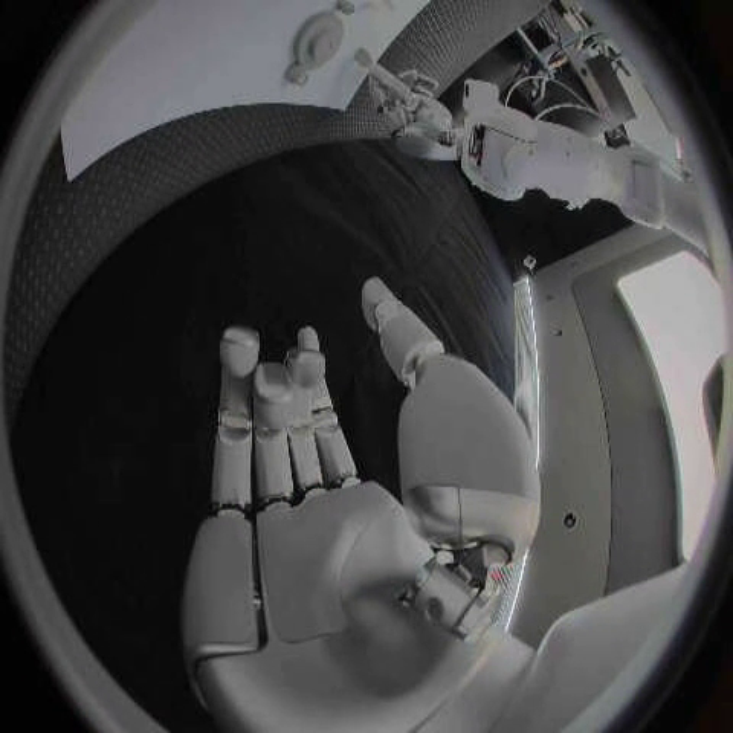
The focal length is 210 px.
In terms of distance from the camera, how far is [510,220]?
218.0 cm

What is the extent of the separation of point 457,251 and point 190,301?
1.449 meters

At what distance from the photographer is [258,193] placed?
1.641 feet

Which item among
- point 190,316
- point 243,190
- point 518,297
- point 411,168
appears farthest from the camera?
point 518,297

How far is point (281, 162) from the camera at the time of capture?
1.853 ft

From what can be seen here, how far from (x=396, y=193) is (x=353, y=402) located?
0.920m

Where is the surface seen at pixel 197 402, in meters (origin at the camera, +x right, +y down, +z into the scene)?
(-0.329, 0.060, 0.338)

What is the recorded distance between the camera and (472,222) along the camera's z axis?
67.89 inches

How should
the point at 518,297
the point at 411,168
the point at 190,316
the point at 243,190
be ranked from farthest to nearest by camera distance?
the point at 518,297 → the point at 411,168 → the point at 243,190 → the point at 190,316

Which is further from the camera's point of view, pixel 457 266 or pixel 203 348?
pixel 457 266

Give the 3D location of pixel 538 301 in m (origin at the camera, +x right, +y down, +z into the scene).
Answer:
(2.496, -0.720, 2.200)

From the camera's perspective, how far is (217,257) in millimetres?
409

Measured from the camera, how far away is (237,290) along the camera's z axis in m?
0.429

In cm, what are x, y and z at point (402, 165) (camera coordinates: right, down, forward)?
(27.2, -103.8, 108.1)

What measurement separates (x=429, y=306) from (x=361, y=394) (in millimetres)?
504

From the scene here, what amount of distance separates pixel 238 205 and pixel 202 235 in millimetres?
136

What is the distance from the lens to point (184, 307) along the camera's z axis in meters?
0.347

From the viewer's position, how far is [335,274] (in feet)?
1.977

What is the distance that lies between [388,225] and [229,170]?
2.470ft

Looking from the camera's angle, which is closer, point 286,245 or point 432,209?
point 286,245

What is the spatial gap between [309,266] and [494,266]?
2093 mm

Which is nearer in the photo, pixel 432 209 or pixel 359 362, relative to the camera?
pixel 359 362

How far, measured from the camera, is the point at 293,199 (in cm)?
56.8
